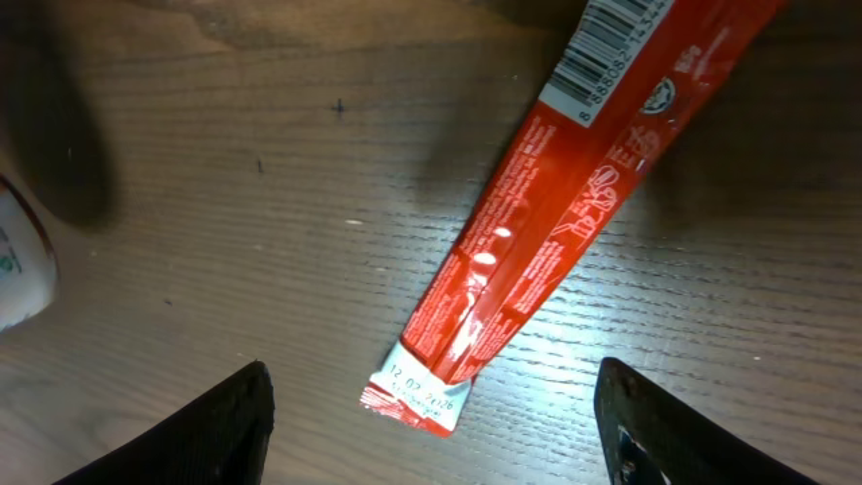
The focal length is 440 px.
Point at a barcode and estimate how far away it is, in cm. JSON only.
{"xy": [621, 22], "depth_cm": 8.9}
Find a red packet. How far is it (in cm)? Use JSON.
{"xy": [653, 49], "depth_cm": 8.8}
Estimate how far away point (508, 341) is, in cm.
12.9
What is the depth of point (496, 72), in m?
0.11
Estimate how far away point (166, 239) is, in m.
0.18
